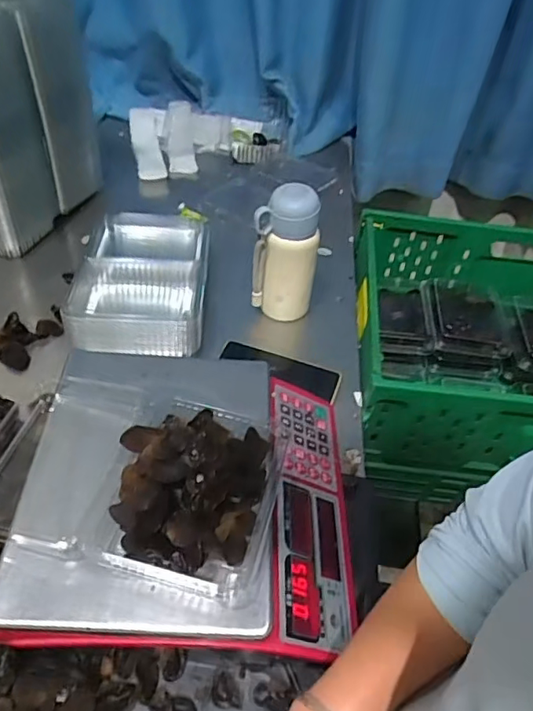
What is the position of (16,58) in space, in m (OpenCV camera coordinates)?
(-0.353, -0.416, 0.785)

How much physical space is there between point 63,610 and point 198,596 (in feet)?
0.339

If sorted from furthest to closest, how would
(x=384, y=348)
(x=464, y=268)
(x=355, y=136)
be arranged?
(x=355, y=136)
(x=464, y=268)
(x=384, y=348)

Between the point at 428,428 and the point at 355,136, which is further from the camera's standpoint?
the point at 355,136

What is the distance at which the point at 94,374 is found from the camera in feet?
1.889

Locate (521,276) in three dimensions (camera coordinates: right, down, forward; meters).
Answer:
(0.455, -0.138, 1.006)

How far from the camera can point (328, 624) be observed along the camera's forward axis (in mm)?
462

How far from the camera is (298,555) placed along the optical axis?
0.491 meters

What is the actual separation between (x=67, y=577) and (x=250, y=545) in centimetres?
14.8

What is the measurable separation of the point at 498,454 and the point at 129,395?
53.6 centimetres

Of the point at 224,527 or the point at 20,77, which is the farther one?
the point at 20,77

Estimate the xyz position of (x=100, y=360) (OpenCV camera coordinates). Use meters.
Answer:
(-0.186, 0.006, 0.602)

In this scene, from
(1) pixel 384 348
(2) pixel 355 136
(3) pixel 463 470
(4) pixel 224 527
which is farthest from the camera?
(2) pixel 355 136

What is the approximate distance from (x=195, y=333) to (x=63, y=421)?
0.223m

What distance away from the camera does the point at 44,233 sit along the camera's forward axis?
91.4cm

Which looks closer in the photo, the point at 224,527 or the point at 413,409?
the point at 224,527

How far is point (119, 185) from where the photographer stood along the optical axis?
1.074 meters

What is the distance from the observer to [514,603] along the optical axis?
0.258 m

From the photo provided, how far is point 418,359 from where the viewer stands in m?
0.918

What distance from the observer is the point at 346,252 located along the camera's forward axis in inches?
38.46

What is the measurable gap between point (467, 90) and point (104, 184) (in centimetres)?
72.1

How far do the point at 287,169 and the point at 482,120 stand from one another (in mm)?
424

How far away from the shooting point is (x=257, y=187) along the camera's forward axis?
1.087 metres
